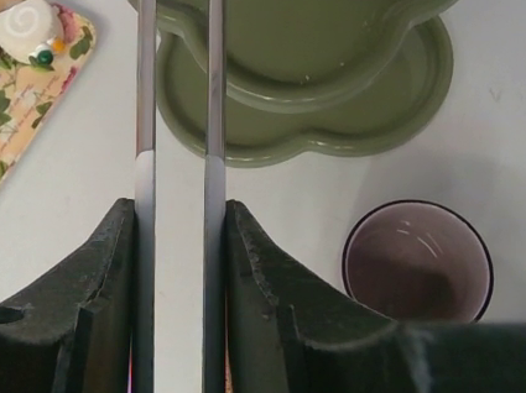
Q: Would the test x > width / 2 evaluate to true for the mauve mug at pixel (417, 261)?
[1] yes
[2] no
A: [1]
Q: Would shoving the mauve mug at pixel (417, 261) leftward bring it closer to the middle of the picture?
[1] no
[2] yes
A: [2]
